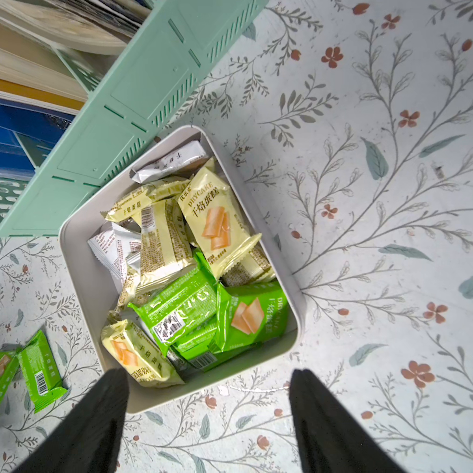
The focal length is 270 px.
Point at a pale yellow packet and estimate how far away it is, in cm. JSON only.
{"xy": [224, 237], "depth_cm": 20.7}
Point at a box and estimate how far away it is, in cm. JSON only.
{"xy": [97, 291], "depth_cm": 28.5}
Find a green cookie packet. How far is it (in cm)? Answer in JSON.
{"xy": [42, 378], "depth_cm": 33.5}
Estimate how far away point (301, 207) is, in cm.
24.1
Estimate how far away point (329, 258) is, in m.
0.231
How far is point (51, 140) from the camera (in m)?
0.279
